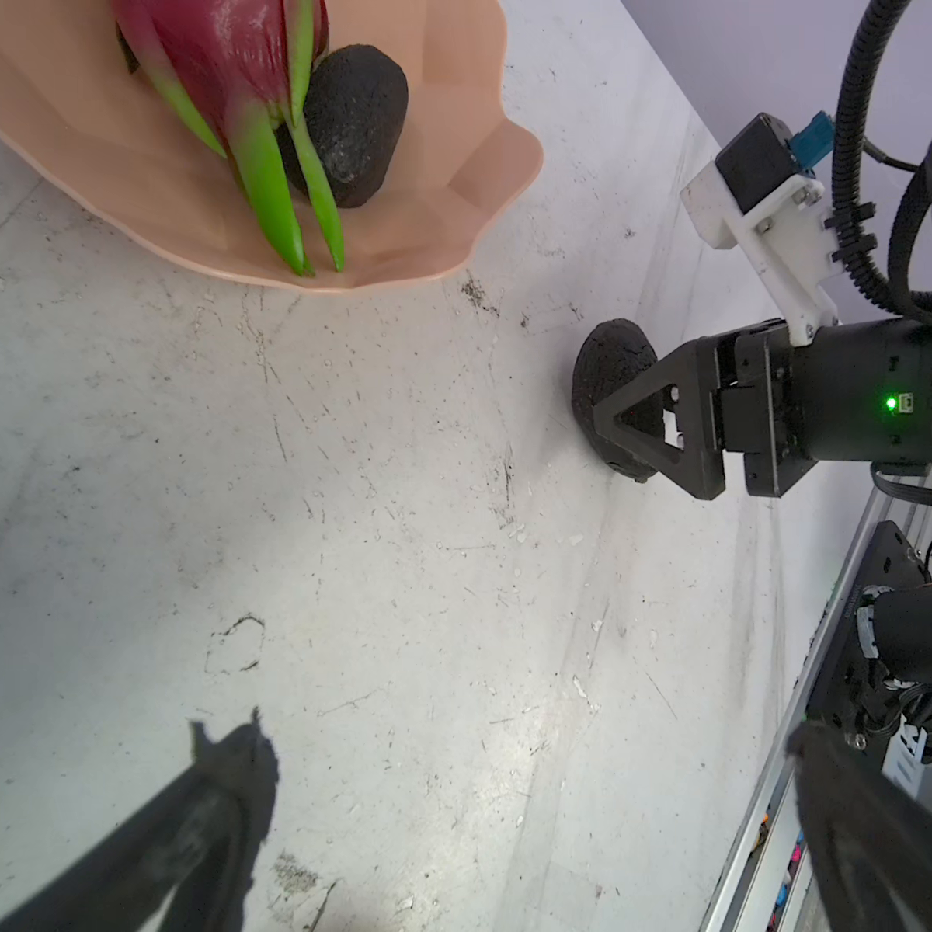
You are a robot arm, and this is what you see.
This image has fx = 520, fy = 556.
**If this photo were rotated a quarter turn clockwise, which part would the dragon fruit located at (227, 56) end up in, top or bottom?**
top

**If the dragon fruit located at (227, 56) slid straight away from the gripper, which way would it move across this image, left or right?**
left

